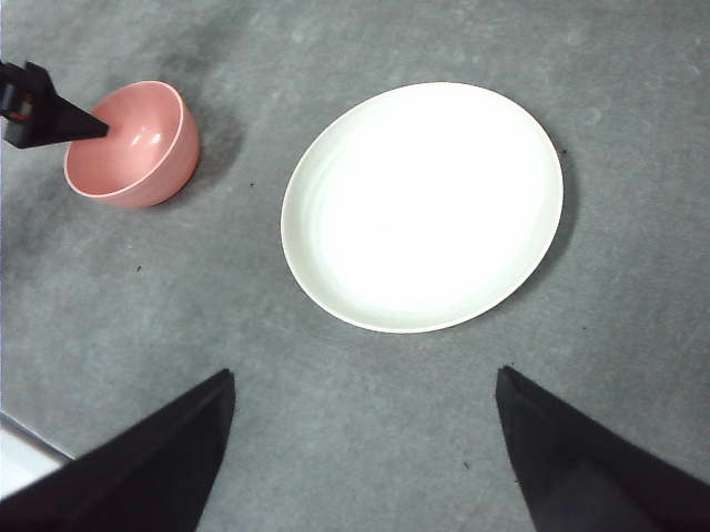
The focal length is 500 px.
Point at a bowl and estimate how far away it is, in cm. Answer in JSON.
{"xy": [134, 166], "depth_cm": 47.9}
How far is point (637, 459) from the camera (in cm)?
7.9
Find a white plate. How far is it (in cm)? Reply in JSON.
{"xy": [423, 204], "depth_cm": 37.3}
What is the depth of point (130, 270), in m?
0.441
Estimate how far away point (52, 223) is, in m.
0.499
